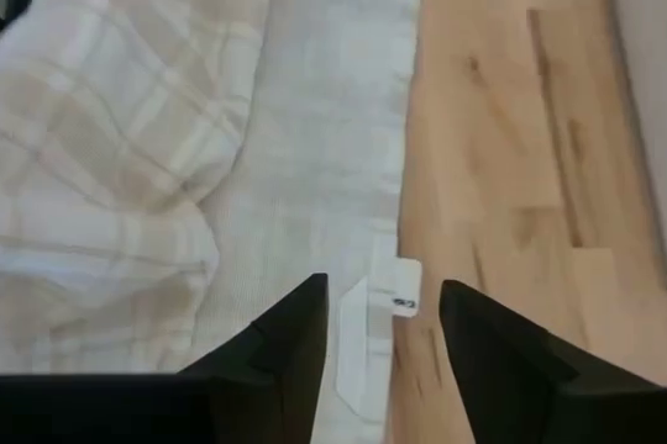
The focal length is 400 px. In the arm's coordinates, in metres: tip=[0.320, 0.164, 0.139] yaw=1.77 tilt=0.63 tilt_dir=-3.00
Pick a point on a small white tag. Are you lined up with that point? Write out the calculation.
Small white tag: at (395, 294)
Spot straight below the gripper: (356, 314)
Offset right in the image ≈ 0.025 m
Offset up in the image ≈ 0.013 m
Image right, in the arm's axes = (cos(yaw), sin(yaw)) = (cos(1.77), sin(1.77)) = (-0.198, 0.980)
Image up, in the arm's axes = (-sin(yaw), cos(yaw)) = (-0.980, -0.198)
Move = offset right · image right + offset up · image up = 0.025 · (-0.198, 0.980) + 0.013 · (-0.980, -0.198) = (-0.018, 0.022) m
Target = tip + move = (0.320, 0.164) + (-0.018, 0.022) = (0.302, 0.186) m
Length of the move = √((-0.018)² + 0.022²) = 0.028 m
Lined up (within 0.02 m)? 0.028 ≥ 0.02, so no
